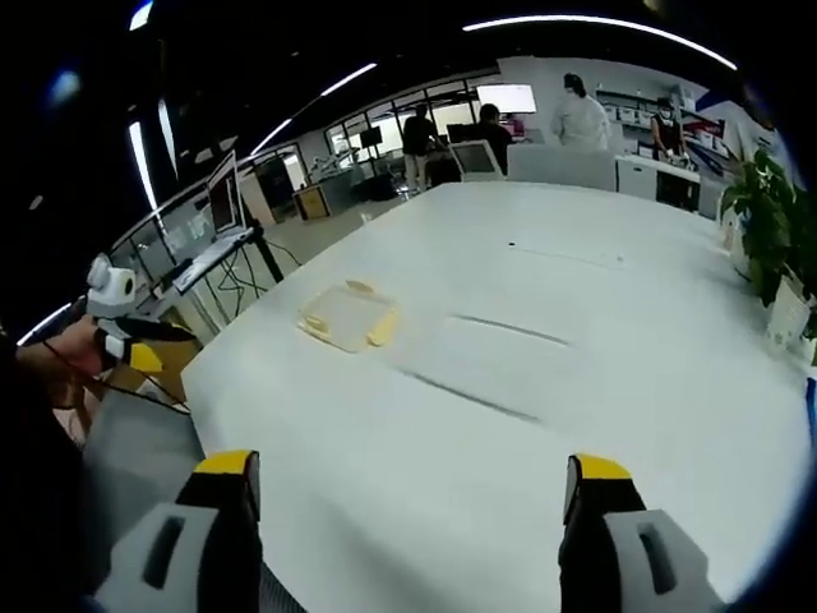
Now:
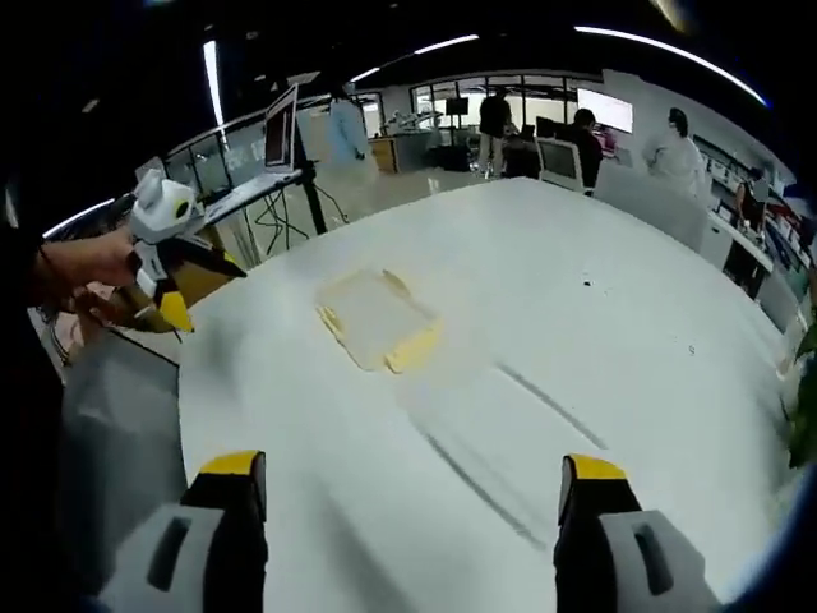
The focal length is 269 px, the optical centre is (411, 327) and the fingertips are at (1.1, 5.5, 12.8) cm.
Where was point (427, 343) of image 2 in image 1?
[395, 320]
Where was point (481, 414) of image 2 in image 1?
[455, 350]
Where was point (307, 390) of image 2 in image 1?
[309, 380]
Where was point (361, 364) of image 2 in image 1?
[348, 349]
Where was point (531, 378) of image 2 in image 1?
[486, 317]
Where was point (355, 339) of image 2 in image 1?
[338, 334]
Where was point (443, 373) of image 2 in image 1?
[415, 334]
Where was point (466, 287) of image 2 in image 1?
[416, 275]
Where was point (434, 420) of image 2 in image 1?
[419, 366]
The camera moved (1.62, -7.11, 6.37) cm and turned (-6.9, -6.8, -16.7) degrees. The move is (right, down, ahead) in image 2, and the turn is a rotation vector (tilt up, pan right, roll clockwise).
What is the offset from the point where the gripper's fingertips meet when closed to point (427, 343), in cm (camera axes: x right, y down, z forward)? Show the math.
Match in image 1: (395, 320)
Lens distortion: small
With the camera's turn undone = (395, 320) rotated by (6.9, 6.8, 16.7) degrees = (434, 288)
Shift in y = 288 - 343 = -55 px
Pixels from centre = 288 - 327 = -39 px
Depth = (focal length * move down - pixels from centre * move ahead) / shift = (269 * (-7.11) - (-39) * 6.37) / (-55) = (-1912.59 - (-248.43)) / (-55) = -1664.16 / (-55) = 30.3 cm
Right of the camera = (x - centre x) * depth / focal length = (427 - 411) * 30.3 / 269 = 1.8 cm
Down from the camera = (y - centre y) * depth / focal length = (343 - 327) * 30.3 / 269 = 1.8 cm
From the fingertips = (right, down, depth) - fingertips = (1.8, 1.8, 30.3) - (1.1, 5.5, 12.8) = (0.7, -3.7, 17.5) cm
Between the fingers? no
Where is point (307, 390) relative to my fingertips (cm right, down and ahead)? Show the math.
Match in image 1: (309, 380)
Lens distortion: small
With the camera's turn undone = (309, 380) rotated by (6.9, 6.8, 16.7) degrees = (339, 321)
Shift in y = 321 - 390 = -69 px
Pixels from centre = 321 - 327 = -6 px
Depth = (focal length * move down - pixels from centre * move ahead) / shift = (269 * (-7.11) - (-6) * 6.37) / (-69) = (-1912.59 - (-38.22)) / (-69) = -1874.37 / (-69) = 27.2 cm
Right of the camera ~ -11.3 cm
Down from the camera ~ 6.8 cm
From the fingertips = (right, down, depth) - fingertips = (-11.3, 6.8, 27.2) - (1.1, 5.5, 12.8) = (-12.4, 1.3, 14.4) cm
Between the fingers? no
